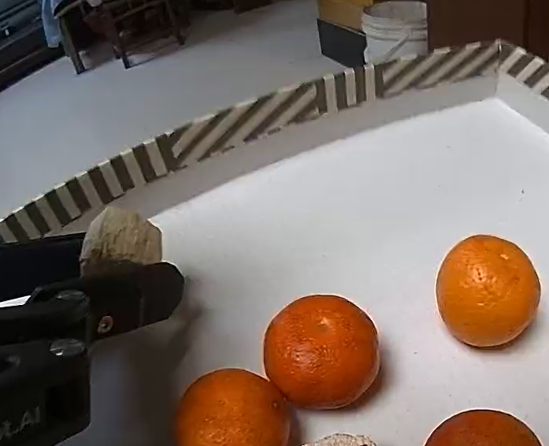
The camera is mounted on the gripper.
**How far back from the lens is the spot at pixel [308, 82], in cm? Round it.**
21 centimeters

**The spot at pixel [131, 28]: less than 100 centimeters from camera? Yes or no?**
no

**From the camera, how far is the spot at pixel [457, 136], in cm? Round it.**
23 centimeters

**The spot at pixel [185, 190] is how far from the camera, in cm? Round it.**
21 centimeters

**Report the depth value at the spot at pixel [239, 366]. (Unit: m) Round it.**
0.15 meters

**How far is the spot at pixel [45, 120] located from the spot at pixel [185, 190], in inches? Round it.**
113 inches

